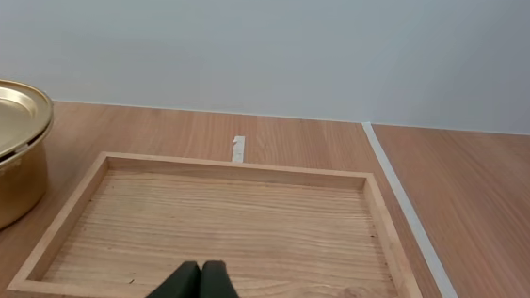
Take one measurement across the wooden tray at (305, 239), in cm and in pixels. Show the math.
True span ≈ 26.0 cm
Opposite edges: (45, 232), (406, 261)
Span in the image = sqrt((406 - 45)^2 + (261 - 232)^2) = 362 px
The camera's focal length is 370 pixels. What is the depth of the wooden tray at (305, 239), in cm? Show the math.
Distance = focal length * true span / span in the image = 370 * 26.0 / 362 = 26.6 cm
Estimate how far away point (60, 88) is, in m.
0.474
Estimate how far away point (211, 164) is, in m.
0.343
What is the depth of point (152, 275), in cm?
25.4
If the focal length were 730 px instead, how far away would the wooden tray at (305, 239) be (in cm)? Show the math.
Distance = focal length * true span / span in the image = 730 * 26.0 / 362 = 52.4 cm
